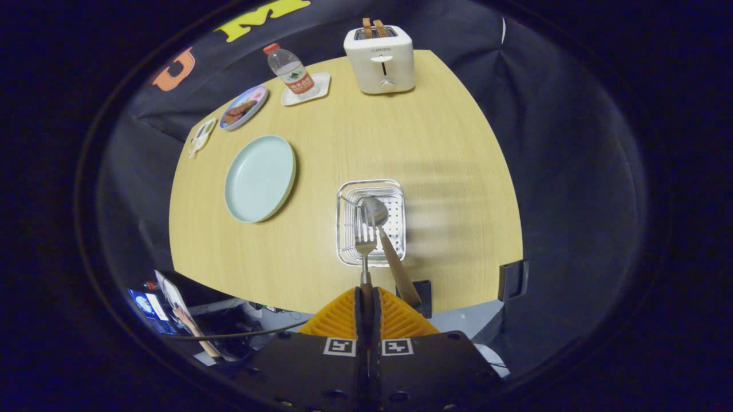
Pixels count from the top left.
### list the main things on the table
toaster, bottle, plates, wire basket, fork, spoon

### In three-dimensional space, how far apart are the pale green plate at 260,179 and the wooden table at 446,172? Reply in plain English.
Roughly 15.1 inches.

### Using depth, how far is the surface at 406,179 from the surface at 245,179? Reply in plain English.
My estimate is 14.3 inches.

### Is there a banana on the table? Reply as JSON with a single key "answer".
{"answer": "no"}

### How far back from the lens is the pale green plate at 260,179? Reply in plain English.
Around 13.8 inches.

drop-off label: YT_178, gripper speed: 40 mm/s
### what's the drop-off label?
The drop-off label is YT_178.

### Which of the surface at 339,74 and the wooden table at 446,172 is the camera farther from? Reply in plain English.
The surface at 339,74 lies farther out.

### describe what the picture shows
A fisheye view of a gripper with orange fingers holding a fork over a metal basket on a light wood table, with a toaster, a bottle and plates further back.

